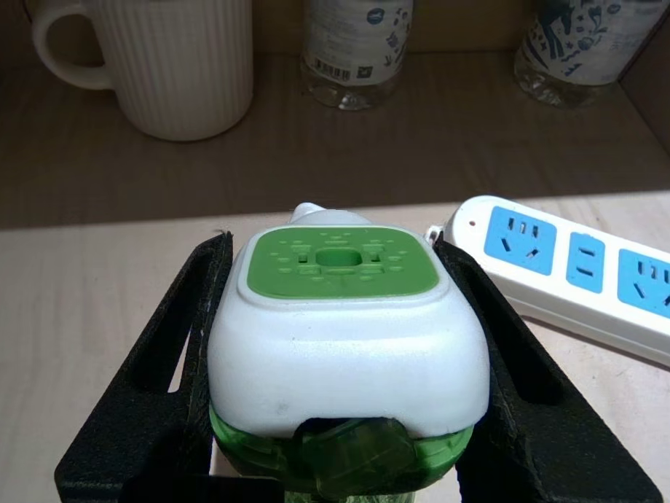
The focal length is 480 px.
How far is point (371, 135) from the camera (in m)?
0.316
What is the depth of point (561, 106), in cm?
33.5
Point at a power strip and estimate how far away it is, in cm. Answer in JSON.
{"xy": [617, 284], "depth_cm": 23.0}
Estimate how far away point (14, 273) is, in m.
0.251
